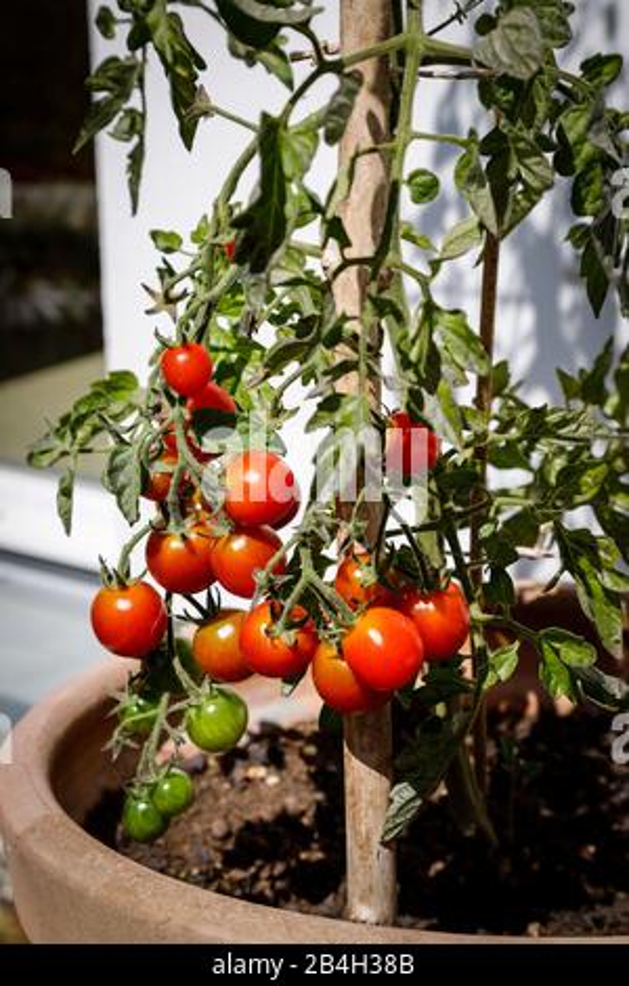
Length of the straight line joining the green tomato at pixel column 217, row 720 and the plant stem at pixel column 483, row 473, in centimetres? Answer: 15.7 cm
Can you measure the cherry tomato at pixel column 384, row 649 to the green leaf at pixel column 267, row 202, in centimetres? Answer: 17.2 cm
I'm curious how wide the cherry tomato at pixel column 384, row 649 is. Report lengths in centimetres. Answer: 3.0 cm
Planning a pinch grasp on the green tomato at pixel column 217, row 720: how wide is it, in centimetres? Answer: 2.3 cm
